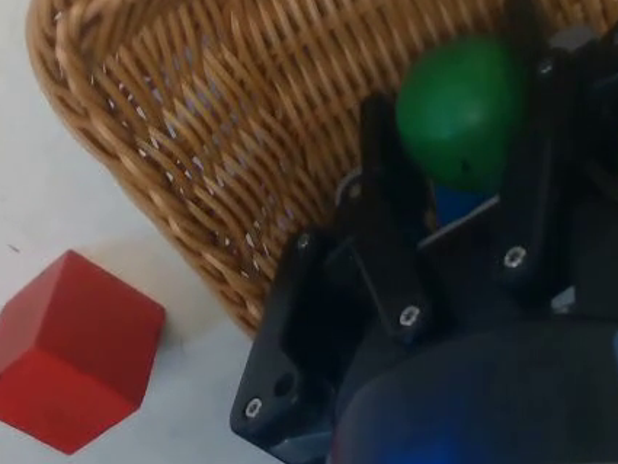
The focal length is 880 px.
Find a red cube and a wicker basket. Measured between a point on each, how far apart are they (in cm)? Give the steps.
Red cube: at (61, 374), depth ≈ 32.4 cm
Wicker basket: at (211, 40), depth ≈ 26.9 cm
Gap across the image ≈ 12.9 cm
Depth gap = 32.4 − 26.9 = 5.5 cm
Total distance = √(gap across the image² + depth gap²) = √(12.9² + 5.5²) = 14.0 cm
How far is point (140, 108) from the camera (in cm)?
24.9
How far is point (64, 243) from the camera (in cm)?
35.2
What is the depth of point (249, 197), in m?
0.28
